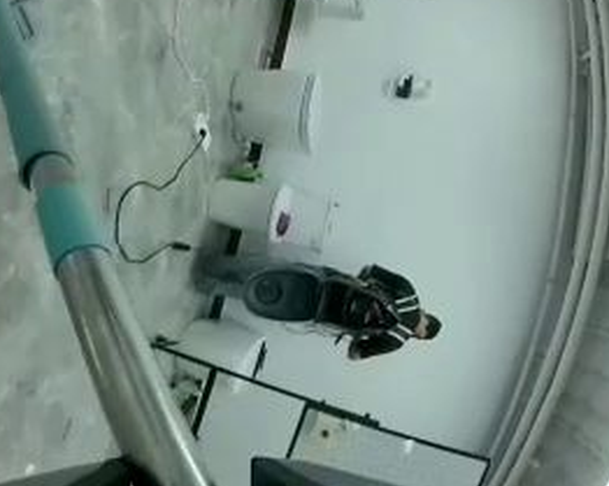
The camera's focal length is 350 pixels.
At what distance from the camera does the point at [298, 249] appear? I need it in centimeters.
255.9 centimeters
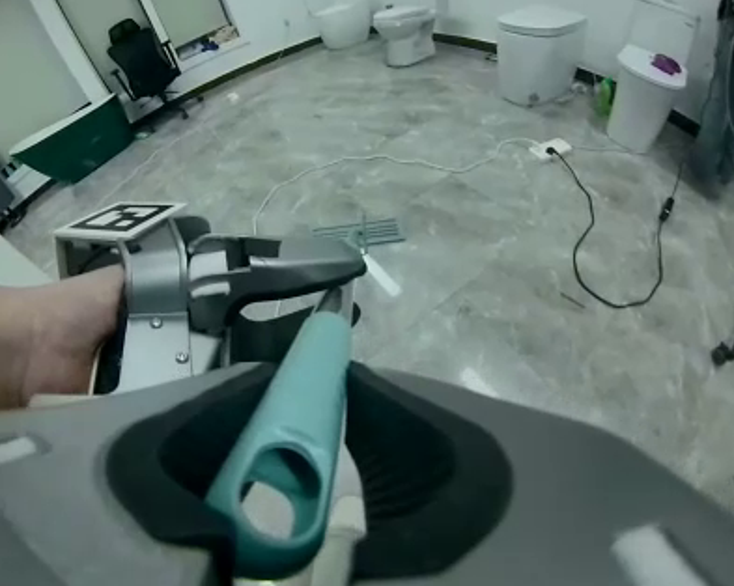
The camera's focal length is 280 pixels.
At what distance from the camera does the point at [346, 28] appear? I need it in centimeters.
215.5 centimeters
